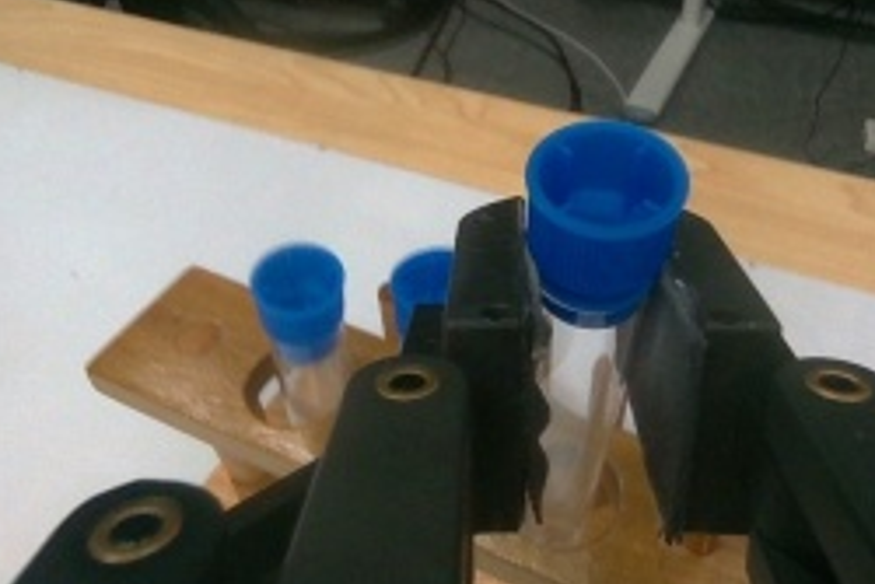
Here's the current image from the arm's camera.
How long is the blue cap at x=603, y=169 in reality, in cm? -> Tip to tip, the blue cap at x=603, y=169 measures about 2.2cm.
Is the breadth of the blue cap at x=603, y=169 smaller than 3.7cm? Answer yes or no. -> yes
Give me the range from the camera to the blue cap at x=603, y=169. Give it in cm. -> The range from the camera to the blue cap at x=603, y=169 is 8.5cm.
